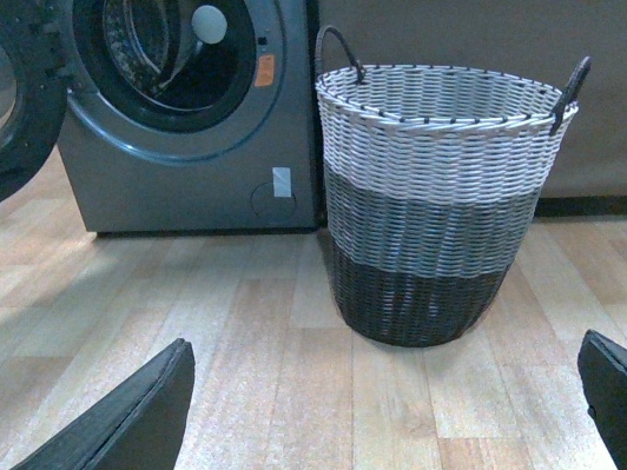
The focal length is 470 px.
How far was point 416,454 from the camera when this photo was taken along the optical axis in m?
0.642

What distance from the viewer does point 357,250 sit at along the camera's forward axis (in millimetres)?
774

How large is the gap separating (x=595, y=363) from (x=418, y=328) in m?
0.726

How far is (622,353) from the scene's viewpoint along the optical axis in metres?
0.089

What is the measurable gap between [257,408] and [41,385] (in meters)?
0.376

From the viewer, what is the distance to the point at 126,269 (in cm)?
108.6

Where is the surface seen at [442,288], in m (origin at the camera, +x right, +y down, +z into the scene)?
(0.207, 0.085, 0.742)

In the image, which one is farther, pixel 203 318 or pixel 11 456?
pixel 203 318

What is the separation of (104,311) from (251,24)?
25.20 inches

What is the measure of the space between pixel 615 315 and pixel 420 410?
18.19 inches

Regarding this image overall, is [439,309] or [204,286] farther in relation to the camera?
[204,286]

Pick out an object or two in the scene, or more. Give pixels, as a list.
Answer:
- basket [430, 189]

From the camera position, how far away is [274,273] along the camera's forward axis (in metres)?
1.041

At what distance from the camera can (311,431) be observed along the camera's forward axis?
68.3 cm

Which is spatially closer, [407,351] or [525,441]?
[525,441]

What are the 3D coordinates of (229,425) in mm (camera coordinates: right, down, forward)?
(-127, 289, 710)

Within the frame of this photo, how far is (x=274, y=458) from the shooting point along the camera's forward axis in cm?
65.2

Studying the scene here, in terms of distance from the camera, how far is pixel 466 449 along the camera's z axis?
0.635 metres
